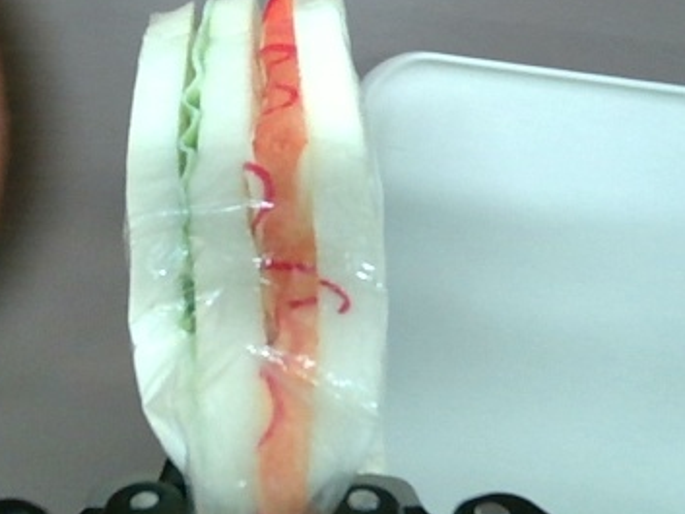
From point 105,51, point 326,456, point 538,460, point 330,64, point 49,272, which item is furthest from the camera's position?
point 538,460

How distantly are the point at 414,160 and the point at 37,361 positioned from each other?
22.2 centimetres

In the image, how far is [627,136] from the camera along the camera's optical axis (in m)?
0.370

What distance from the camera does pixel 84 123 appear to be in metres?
0.362

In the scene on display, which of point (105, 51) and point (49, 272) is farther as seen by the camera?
point (49, 272)

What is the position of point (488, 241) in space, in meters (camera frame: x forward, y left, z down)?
(0.382, -0.073, -0.008)

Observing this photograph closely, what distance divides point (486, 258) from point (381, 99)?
0.097 metres

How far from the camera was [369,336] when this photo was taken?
131 mm

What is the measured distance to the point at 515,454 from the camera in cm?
41.3

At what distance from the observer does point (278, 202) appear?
0.136 meters

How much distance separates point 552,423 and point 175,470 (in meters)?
0.308

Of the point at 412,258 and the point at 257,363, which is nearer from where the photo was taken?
the point at 257,363

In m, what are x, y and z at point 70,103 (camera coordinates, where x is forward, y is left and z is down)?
(0.359, 0.133, -0.075)

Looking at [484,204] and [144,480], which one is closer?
[144,480]

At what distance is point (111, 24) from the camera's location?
35.1 cm

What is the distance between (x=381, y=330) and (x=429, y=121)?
0.248 meters

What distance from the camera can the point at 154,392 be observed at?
0.420 ft

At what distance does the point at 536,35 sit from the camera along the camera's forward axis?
35.8 centimetres

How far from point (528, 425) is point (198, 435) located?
0.316 metres

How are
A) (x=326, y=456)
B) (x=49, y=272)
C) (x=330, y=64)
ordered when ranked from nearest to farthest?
(x=326, y=456), (x=330, y=64), (x=49, y=272)

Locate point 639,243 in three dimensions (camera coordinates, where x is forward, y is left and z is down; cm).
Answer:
(38.4, -15.0, -0.7)

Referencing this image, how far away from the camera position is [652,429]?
41.0 centimetres

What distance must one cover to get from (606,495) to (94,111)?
0.336 m
